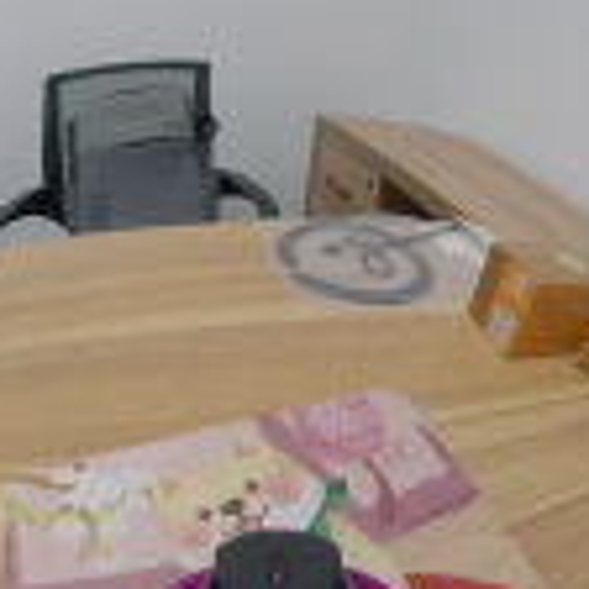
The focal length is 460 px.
Find the depth of the surface at (39, 255). (in meters)

0.405m

Give me the depth of the surface at (123, 533). (in meters)

0.183m

How far from the camera would you say the surface at (570, 439) is? (in meters)

0.282m

